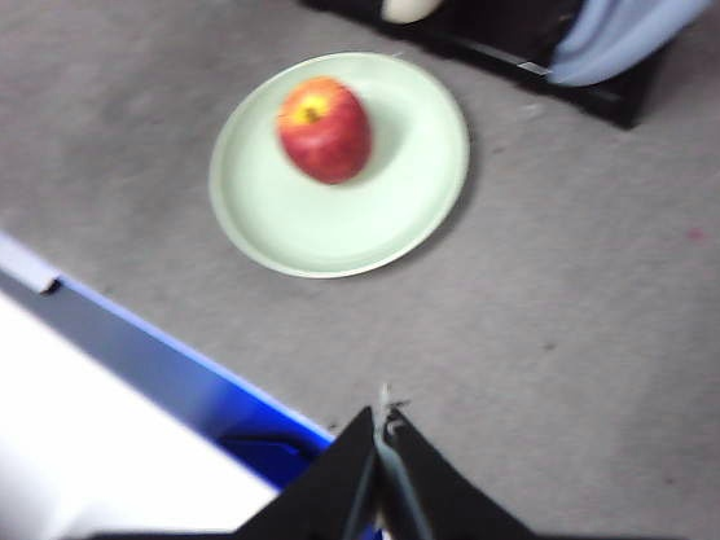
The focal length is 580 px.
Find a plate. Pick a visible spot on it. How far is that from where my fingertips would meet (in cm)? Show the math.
Where the fingertips would meet: pixel (381, 421), depth ~ 13.4 cm
Plate: pixel (398, 194), depth ~ 46.0 cm
Ahead = object depth - fingertip depth = 46.0 - 13.4 = 32.6 cm
Right of the fingertips ~ 1.3 cm
Down from the fingertips ~ -11.6 cm
Distance = sqrt(ahead**2 + right**2 + down**2) = sqrt(32.6**2 + 1.3**2 + (-11.6)**2) = 34.6 cm
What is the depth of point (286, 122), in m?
0.420
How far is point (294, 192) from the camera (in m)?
0.472
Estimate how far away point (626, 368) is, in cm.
40.0
